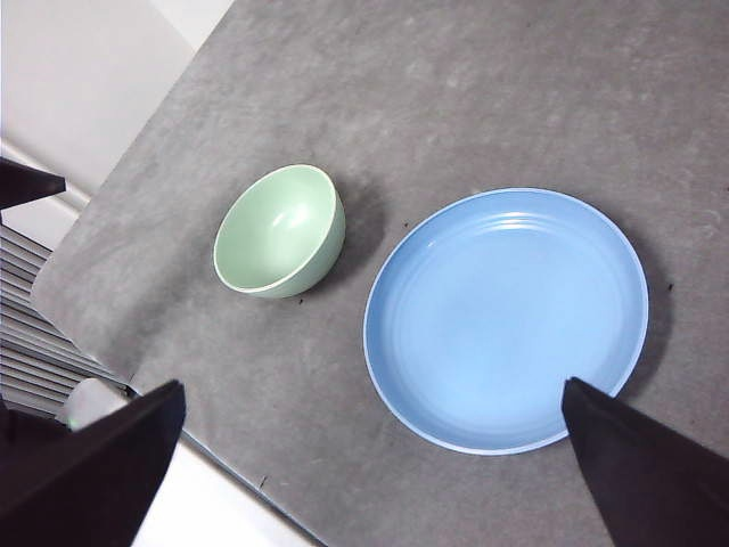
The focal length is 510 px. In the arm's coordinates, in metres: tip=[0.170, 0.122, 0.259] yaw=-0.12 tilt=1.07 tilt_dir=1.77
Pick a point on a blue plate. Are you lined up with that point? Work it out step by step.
Blue plate: at (515, 293)
Going straight down, the gripper lands at: (583, 535)
Offset right in the picture ≈ -0.010 m
Offset up in the picture ≈ 0.158 m
Picture right, in the arm's axes = (cos(yaw), sin(yaw)) = (cos(-0.12), sin(-0.12)) = (0.993, -0.120)
Picture up, in the arm's axes = (-sin(yaw), cos(yaw)) = (0.120, 0.993)
Move = offset right × picture right + offset up × picture up = -0.010 × (0.993, -0.120) + 0.158 × (0.120, 0.993) = (0.009, 0.158) m
New position = tip + move = (0.170, 0.122) + (0.009, 0.158) = (0.179, 0.280) m
Distance to move = √(0.009² + 0.158²) = 0.158 m
Lined up (within 0.02 m)? 0.158 ≥ 0.02, so no
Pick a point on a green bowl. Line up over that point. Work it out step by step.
Green bowl: at (279, 239)
Going straight down, the gripper lands at: (583, 535)
Offset right in the picture ≈ -0.236 m
Offset up in the picture ≈ 0.289 m
Picture right, in the arm's axes = (cos(yaw), sin(yaw)) = (cos(-0.12), sin(-0.12)) = (0.993, -0.120)
Picture up, in the arm's axes = (-sin(yaw), cos(yaw)) = (0.120, 0.993)
Move = offset right × picture right + offset up × picture up = -0.236 × (0.993, -0.120) + 0.289 × (0.120, 0.993) = (-0.200, 0.315) m
New position = tip + move = (0.170, 0.122) + (-0.200, 0.315) = (-0.030, 0.437) m
Distance to move = √((-0.200)² + 0.315²) = 0.373 m
Lined up to begin with (within 0.02 m)? 0.373 ≥ 0.02, so no
